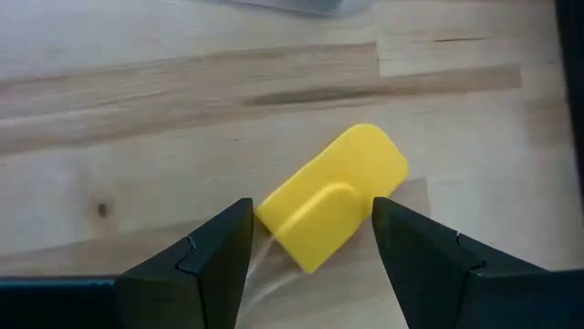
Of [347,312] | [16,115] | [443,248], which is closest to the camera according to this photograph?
[443,248]

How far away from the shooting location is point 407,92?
0.122m

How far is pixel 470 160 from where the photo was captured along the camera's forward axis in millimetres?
128

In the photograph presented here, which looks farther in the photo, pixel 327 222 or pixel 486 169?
pixel 486 169

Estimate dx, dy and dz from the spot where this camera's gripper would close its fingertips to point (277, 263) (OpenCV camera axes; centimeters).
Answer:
(-1.6, 2.0, 0.5)

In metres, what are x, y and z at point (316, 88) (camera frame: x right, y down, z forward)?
(0.010, -0.029, 0.115)

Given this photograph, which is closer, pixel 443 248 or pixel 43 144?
pixel 443 248

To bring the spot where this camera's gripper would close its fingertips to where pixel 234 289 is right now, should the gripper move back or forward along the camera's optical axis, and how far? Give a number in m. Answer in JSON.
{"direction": "back", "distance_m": 0.026}

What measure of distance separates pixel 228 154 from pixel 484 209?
11.2cm

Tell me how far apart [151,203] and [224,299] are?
0.162ft

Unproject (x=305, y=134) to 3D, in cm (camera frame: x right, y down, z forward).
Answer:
(0.5, -1.1, 11.4)

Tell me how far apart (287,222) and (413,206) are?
0.055m

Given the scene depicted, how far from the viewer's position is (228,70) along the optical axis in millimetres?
109

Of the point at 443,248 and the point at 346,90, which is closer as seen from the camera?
the point at 443,248

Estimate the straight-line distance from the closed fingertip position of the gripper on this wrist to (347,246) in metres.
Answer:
0.021

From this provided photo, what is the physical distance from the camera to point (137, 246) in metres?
0.104

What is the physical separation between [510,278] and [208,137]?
0.306ft

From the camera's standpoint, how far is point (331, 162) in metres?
0.110

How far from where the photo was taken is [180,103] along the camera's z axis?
106mm

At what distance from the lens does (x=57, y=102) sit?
0.323 ft

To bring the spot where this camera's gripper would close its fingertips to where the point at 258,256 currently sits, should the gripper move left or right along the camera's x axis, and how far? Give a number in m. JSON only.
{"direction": "left", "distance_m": 0.023}

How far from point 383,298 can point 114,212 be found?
0.107m

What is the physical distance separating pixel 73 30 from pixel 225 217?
0.268ft

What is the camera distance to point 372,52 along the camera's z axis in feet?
0.392

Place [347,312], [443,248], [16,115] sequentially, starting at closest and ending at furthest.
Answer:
[443,248] < [16,115] < [347,312]

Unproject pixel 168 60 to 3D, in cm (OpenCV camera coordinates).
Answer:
(-4.3, -3.6, 10.5)

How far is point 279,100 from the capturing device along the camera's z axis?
0.113 metres
